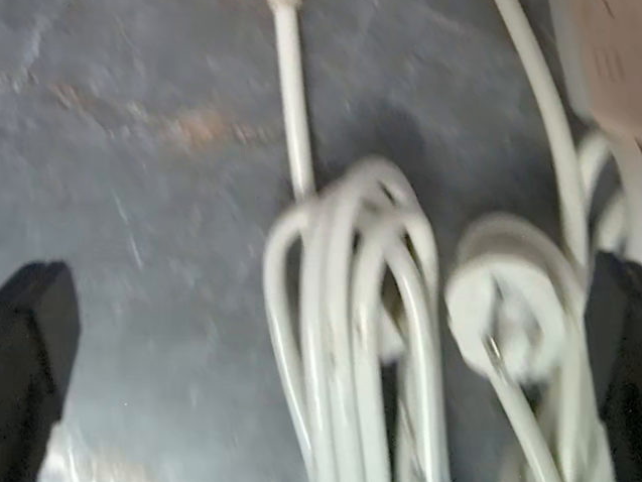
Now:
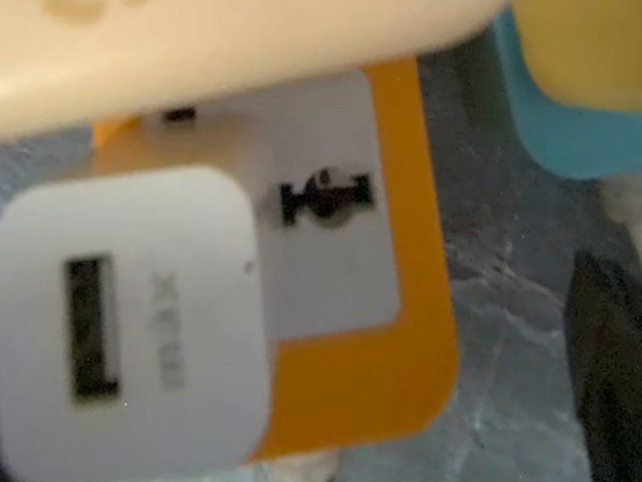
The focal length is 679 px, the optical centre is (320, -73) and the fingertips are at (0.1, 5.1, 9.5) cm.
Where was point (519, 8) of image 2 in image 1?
out of view
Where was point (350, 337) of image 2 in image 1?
out of view
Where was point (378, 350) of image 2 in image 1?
out of view
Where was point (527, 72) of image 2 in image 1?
out of view
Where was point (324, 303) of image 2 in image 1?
out of view
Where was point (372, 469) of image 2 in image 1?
[322, 23]
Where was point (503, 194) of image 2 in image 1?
out of view
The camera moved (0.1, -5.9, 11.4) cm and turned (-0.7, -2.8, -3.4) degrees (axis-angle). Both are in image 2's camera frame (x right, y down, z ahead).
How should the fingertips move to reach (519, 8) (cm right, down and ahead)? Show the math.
In image 1: out of view, so can't triangulate
Depth by eye ≈ 9.6 cm
Right of the camera = (x - centre x) * depth / focal length = (519 - 320) * 9.6 / 679 = 2.8 cm
Down from the camera = (y - centre y) * depth / focal length = (8 - (-73)) * 9.6 / 679 = 1.1 cm
From the fingertips = (right, down, depth) - fingertips = (2.8, 1.1, 9.6) - (0.1, 5.1, 9.5) = (2.7, -4.0, 0.1) cm
Would the fingertips close on that exact spot? no
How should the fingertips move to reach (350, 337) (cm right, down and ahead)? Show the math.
In image 1: out of view, so can't triangulate
Depth by eye ≈ 9.0 cm
Right of the camera ≈ 0.4 cm
Down from the camera ≈ 5.1 cm
From the fingertips = (right, down, depth) - fingertips = (0.4, 5.1, 9.0) - (0.1, 5.1, 9.5) = (0.3, 0.0, -0.5) cm
Would the fingertips close on that exact spot? yes
